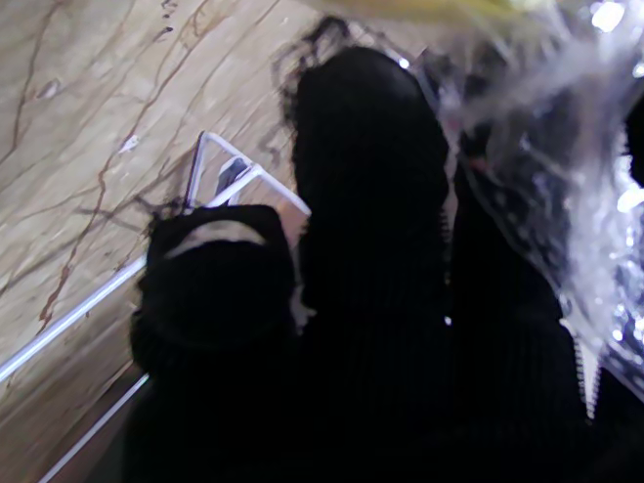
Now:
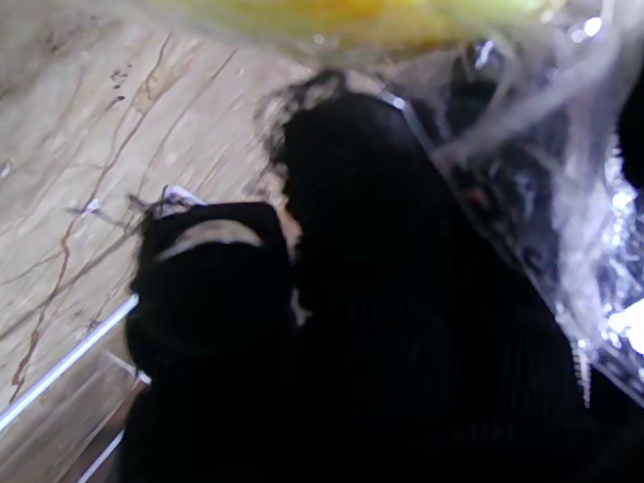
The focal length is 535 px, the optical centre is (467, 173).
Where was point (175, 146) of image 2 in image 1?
[214, 91]
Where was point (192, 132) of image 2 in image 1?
[232, 78]
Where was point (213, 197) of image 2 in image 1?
[247, 149]
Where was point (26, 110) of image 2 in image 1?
[77, 27]
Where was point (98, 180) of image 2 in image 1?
[139, 115]
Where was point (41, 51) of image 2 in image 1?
out of view
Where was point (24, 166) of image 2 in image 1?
[70, 88]
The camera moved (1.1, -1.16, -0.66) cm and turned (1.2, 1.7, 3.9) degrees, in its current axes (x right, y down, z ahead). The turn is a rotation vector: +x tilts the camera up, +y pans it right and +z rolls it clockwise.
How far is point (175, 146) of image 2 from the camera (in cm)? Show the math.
In image 1: (214, 91)
Lens distortion: small
Corrected for the turn = (214, 91) rotated by (-1.2, -1.7, -3.9) degrees = (190, 119)
Parallax in y = 119 − 146 = -27 px
Pixels from centre = 119 − 173 = -54 px
Depth = (focal length × move down − pixels from centre × move ahead) / parallax = (535 × (-1.16) − (-54) × (-0.66)) / (-27) = (-620.6 − 35.64) / (-27) = -656.24 / (-27) = 24.3 cm
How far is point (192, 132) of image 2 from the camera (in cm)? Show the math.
In image 1: (232, 78)
Lens distortion: small
Corrected for the turn = (232, 78) rotated by (-1.2, -1.7, -3.9) degrees = (208, 105)
Parallax in y = 105 − 132 = -27 px
Pixels from centre = 105 − 173 = -68 px
Depth = (focal length × move down − pixels from centre × move ahead) / parallax = (535 × (-1.16) − (-68) × (-0.66)) / (-27) = (-620.6 − 44.88) / (-27) = -665.48 / (-27) = 24.6 cm
